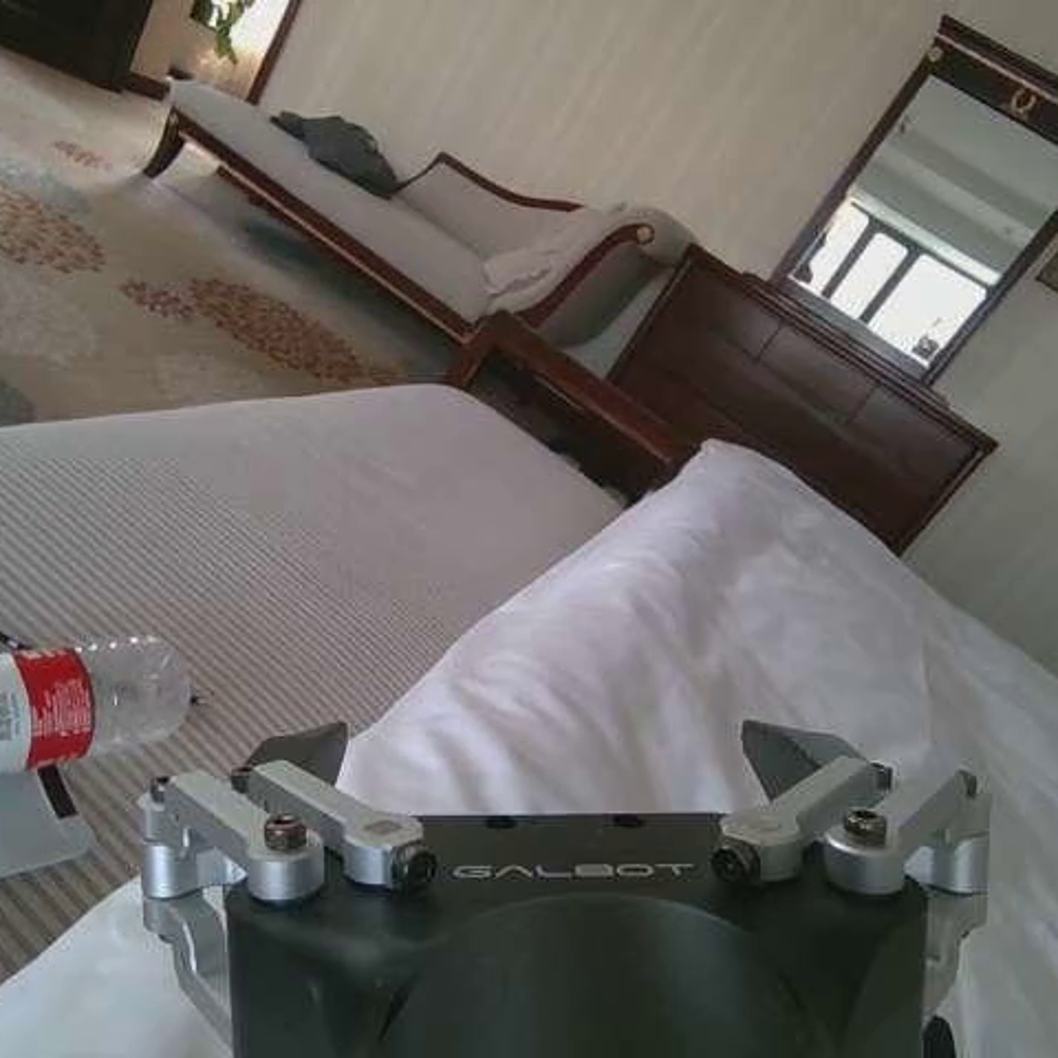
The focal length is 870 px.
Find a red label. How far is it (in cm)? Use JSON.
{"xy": [51, 673], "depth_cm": 45.2}
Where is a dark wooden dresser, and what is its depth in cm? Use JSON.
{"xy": [728, 358], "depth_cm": 293.0}
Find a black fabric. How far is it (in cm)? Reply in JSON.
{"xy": [342, 144], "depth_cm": 325.7}
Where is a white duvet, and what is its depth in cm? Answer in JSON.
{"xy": [732, 600], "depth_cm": 85.5}
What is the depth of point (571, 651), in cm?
56.5
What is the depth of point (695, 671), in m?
0.631
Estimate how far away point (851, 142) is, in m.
3.074
